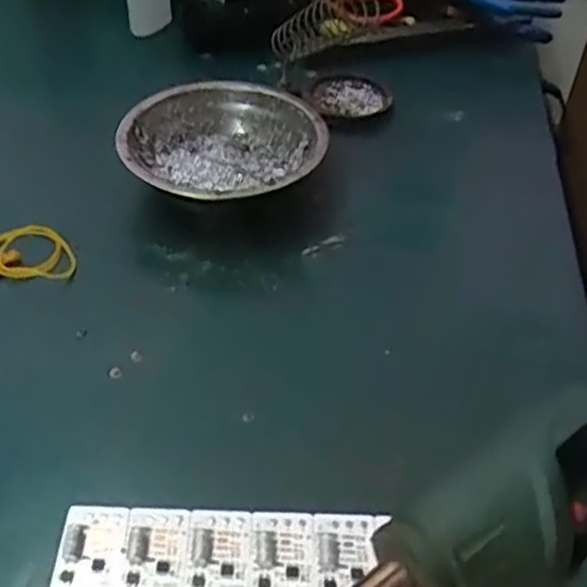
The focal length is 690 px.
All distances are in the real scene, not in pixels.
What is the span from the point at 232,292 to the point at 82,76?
0.50m

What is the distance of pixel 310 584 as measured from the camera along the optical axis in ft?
0.90

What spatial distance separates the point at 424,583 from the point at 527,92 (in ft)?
1.46

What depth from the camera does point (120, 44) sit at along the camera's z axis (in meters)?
0.72

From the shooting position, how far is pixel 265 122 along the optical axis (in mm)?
460

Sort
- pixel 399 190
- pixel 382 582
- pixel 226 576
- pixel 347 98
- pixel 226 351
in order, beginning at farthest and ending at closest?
pixel 347 98
pixel 399 190
pixel 226 351
pixel 226 576
pixel 382 582

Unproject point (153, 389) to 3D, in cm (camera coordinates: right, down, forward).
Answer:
(-6.9, 4.7, 34.1)

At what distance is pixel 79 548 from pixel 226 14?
448 mm

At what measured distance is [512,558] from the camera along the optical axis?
19.2 cm

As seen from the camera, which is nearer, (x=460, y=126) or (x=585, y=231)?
(x=460, y=126)

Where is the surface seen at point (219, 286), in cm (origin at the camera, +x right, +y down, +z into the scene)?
(-4.2, -0.4, 39.0)

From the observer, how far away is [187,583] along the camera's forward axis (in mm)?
272

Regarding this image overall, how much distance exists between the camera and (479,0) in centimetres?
51.3

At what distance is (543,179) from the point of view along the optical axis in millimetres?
452

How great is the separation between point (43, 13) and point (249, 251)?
1.615 ft

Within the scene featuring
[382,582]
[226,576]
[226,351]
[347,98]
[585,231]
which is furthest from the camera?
[585,231]

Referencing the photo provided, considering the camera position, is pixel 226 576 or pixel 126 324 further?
pixel 126 324

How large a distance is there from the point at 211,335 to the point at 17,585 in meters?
0.15

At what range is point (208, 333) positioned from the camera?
1.219ft

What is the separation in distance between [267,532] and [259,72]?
37.7 centimetres

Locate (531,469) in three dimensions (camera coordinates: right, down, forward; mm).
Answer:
(67, 50, 201)

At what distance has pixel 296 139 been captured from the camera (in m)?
0.44
